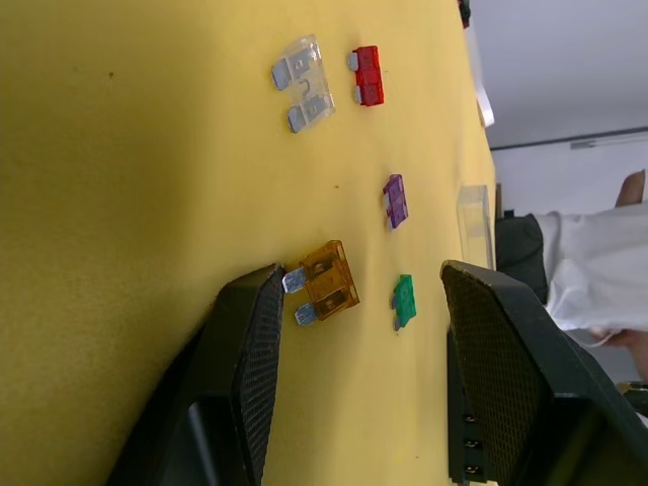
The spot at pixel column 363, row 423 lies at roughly 128 mm from the camera.
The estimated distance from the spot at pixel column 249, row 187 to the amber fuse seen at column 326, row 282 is 31 mm.
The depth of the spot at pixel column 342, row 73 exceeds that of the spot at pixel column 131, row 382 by 66 mm.
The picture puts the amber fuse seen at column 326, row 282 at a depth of 101 mm.
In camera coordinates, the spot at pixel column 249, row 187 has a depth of 87 mm.
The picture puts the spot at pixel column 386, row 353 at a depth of 153 mm.
